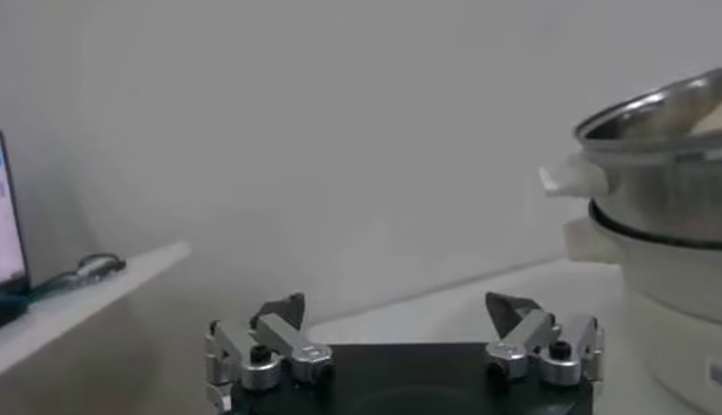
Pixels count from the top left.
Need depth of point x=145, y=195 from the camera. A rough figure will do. 30 inches.
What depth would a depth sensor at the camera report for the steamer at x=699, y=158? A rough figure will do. 10 inches.
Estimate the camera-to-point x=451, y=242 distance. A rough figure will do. 28 inches.
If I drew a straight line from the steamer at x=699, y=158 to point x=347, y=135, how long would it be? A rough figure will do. 19 inches.
